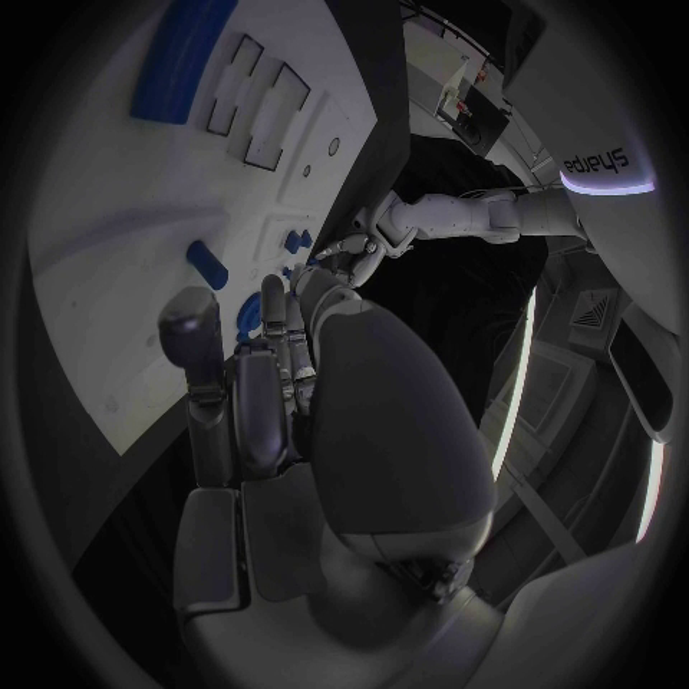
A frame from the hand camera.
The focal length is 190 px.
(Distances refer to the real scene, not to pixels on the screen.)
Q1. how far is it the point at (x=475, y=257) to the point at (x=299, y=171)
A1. roughly 52 in

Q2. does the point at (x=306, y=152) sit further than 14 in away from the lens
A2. No.

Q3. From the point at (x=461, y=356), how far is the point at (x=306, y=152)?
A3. Approximately 48 in.

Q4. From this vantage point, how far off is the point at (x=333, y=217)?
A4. The camera is 15 in from the point at (x=333, y=217).

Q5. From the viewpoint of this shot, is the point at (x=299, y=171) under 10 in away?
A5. Yes.

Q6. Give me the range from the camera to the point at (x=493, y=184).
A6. 39 in.

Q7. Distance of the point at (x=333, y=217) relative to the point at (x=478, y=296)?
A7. About 45 in, straight-line.

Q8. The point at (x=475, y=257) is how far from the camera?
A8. Its depth is about 42 in.

